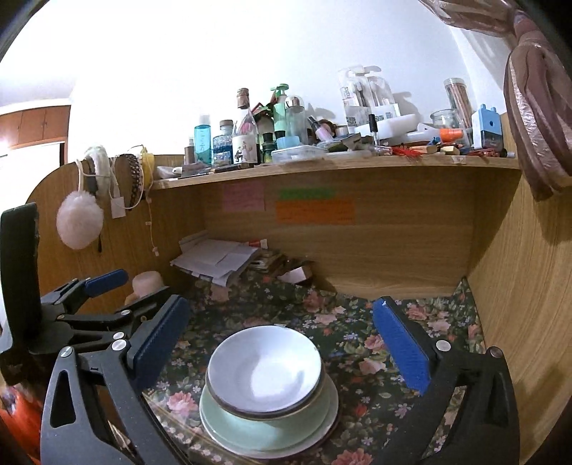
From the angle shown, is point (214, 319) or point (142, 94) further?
point (142, 94)

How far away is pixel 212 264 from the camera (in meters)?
0.508

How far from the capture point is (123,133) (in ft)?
2.532

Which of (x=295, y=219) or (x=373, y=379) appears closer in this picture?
(x=373, y=379)

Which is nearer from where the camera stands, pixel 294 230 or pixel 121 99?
pixel 294 230

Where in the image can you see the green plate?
(272, 436)

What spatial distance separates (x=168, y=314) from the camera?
0.281 feet

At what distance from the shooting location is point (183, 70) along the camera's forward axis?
601 mm

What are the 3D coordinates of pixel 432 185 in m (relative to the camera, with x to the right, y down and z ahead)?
(0.349, -0.119, 0.409)

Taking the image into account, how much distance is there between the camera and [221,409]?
23.2cm

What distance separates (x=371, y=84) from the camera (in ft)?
1.188

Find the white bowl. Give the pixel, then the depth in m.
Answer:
[265, 368], 0.283 m

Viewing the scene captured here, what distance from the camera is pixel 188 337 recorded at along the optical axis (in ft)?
1.402

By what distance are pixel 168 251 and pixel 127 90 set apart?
92.5 centimetres

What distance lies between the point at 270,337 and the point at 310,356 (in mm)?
72

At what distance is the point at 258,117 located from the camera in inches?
18.17

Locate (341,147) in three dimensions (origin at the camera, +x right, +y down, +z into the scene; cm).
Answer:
(9.0, -13.2, 29.9)

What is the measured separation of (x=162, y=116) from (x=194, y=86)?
19.5 cm

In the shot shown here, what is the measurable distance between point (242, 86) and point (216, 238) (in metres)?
0.490
